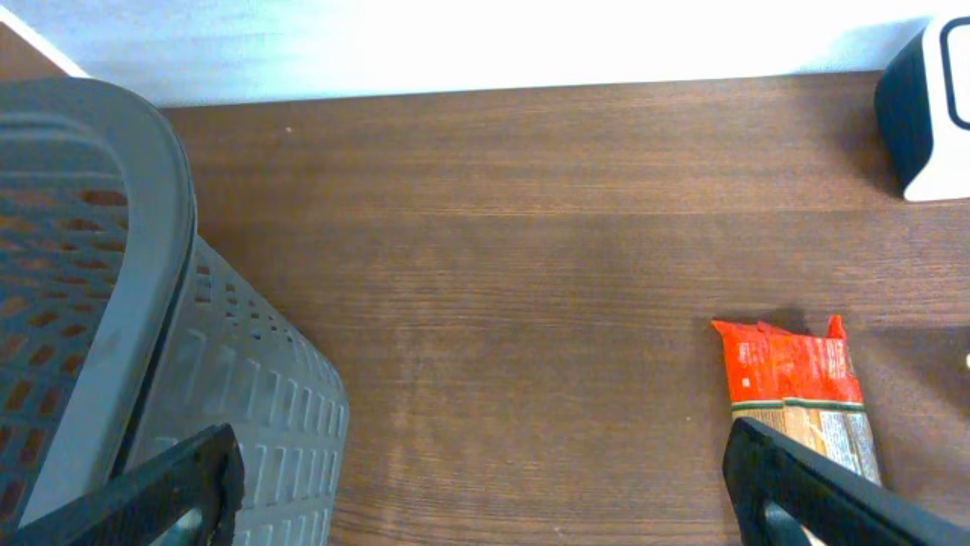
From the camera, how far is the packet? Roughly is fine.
The depth is 345 mm.
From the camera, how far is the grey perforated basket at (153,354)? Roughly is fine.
The depth is 141 mm.
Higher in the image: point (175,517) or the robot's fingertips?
The robot's fingertips are higher in the image.
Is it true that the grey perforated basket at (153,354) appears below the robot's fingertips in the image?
No.
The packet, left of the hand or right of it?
My answer: right.
